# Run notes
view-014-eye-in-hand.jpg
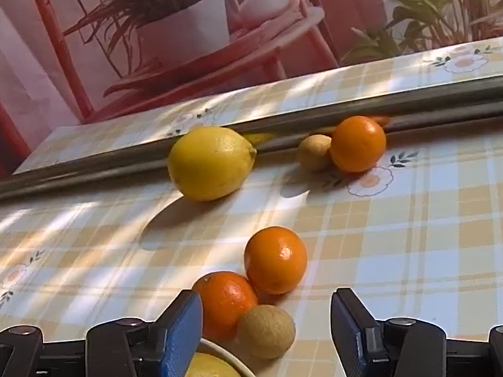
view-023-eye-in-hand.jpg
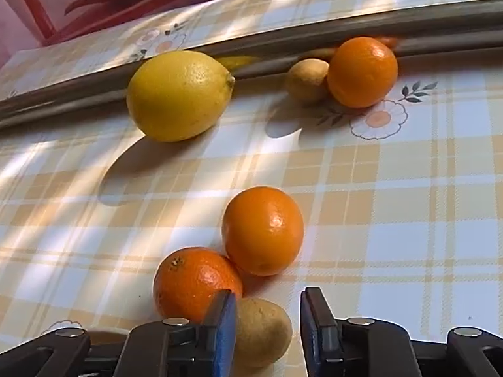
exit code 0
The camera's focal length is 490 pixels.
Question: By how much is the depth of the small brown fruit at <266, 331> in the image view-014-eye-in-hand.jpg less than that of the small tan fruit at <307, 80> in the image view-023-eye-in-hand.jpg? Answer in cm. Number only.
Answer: 3.7

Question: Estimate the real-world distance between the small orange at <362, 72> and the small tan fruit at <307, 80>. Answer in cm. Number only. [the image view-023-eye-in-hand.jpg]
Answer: 3.3

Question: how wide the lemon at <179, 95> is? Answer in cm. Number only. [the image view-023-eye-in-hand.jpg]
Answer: 5.7

